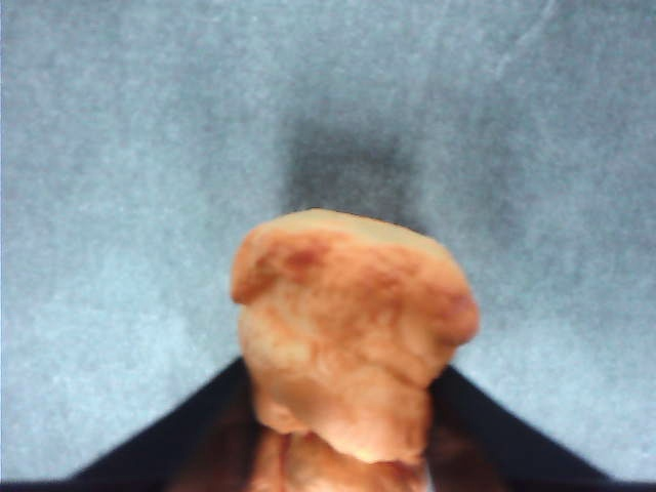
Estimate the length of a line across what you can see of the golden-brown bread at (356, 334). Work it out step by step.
Actual size ≈ 4.4 cm
Edges: (231, 291), (444, 365)
Size in the image = √((444 - 231)² + (365 - 291)²) = 225 px
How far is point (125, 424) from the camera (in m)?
0.157
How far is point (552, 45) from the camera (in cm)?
10.8
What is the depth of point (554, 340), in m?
0.128
